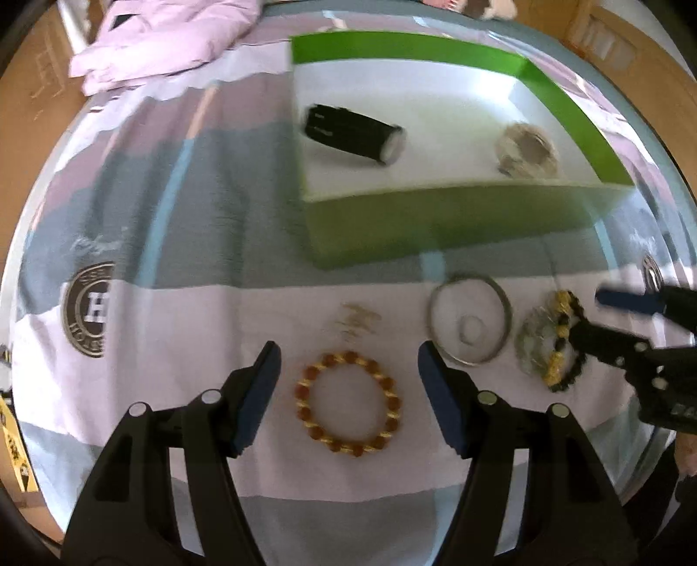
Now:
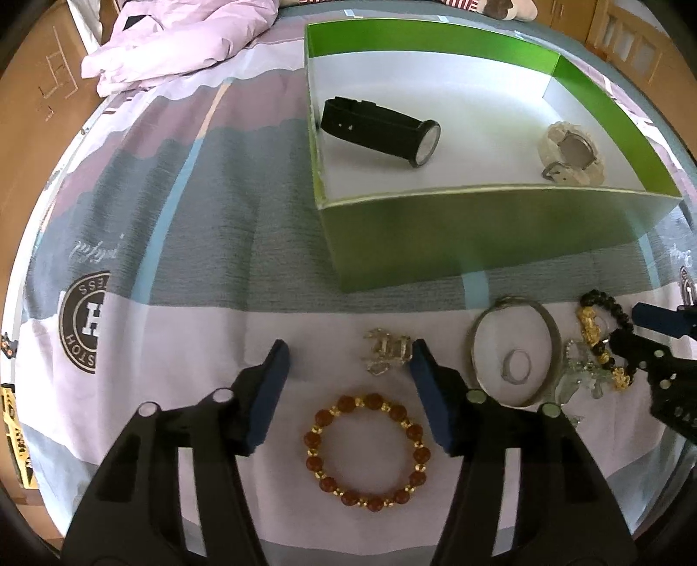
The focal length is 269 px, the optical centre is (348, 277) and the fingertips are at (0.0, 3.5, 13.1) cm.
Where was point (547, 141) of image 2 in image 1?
[505, 140]
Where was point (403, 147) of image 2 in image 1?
[373, 150]
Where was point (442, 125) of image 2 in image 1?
[409, 129]
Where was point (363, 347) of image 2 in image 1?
[340, 314]
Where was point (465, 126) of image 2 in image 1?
[431, 126]
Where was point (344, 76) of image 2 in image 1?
[324, 82]
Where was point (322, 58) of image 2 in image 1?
[303, 66]
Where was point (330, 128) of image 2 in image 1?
[311, 133]
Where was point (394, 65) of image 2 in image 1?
[370, 72]
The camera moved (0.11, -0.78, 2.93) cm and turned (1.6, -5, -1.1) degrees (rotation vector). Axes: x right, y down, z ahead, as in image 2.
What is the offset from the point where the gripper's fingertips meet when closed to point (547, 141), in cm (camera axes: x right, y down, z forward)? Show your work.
In image 1: (505, 140)
Lens distortion: too large to triangulate
Depth ~ 14.5 cm
Right of the camera ~ 15.4 cm
Down from the camera ~ -10.5 cm
Offset = (right, down, depth) - fingertips = (15.4, -10.5, 14.5) - (0.0, 3.5, 13.1) = (15.4, -14.0, 1.4) cm
Would closing now pinch that exact spot? no
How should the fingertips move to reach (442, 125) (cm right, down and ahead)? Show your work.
In image 1: (409, 129)
Lens distortion: too large to triangulate
Depth ~ 18.1 cm
Right of the camera ~ 7.5 cm
Down from the camera ~ -12.2 cm
Offset = (right, down, depth) - fingertips = (7.5, -12.2, 18.1) - (0.0, 3.5, 13.1) = (7.5, -15.7, 5.0) cm
Would closing now pinch that exact spot? no
